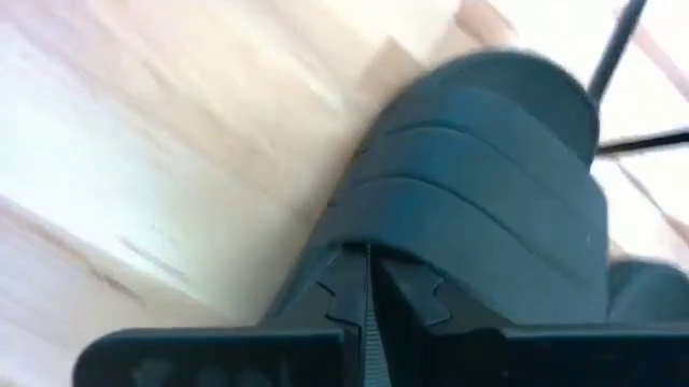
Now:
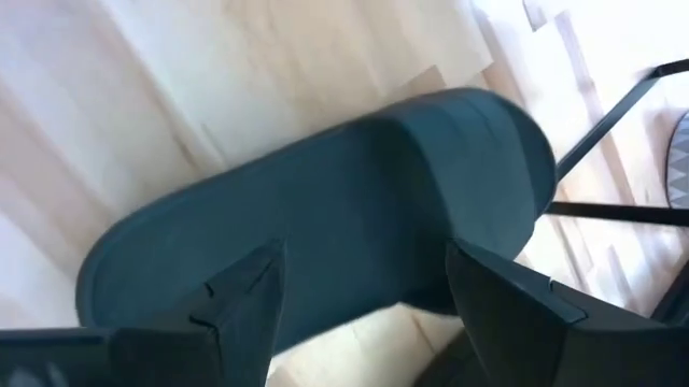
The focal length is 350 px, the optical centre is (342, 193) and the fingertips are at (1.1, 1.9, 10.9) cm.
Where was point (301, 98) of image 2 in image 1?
[234, 152]
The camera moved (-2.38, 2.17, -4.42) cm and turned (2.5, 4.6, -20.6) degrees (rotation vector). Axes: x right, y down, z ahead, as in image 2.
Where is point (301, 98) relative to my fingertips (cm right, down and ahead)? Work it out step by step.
Match in image 1: (234, 152)
Lens distortion: small
With the camera's turn undone = (234, 152) rotated by (-2.5, -4.6, 20.6) degrees = (223, 125)
Parallax in x = 223 - 301 = -78 px
Pixels from centre = 223 - 342 = -119 px
Depth = (focal length * move right - pixels from centre * move ahead) / parallax = (350 * (-2.38) - (-119) * (-4.42)) / (-78) = (-833 - 525.98) / (-78) = -1358.98 / (-78) = 17.4 cm
Right of the camera = (x - centre x) * depth / focal length = (301 - 342) * 17.4 / 350 = -2.0 cm
Down from the camera = (y - centre y) * depth / focal length = (98 - 193) * 17.4 / 350 = -4.7 cm
From the fingertips = (right, down, depth) - fingertips = (-2.0, -4.7, 17.4) - (1.1, 1.9, 10.9) = (-3.1, -6.6, 6.5) cm
Is that point where the fingertips would close? no
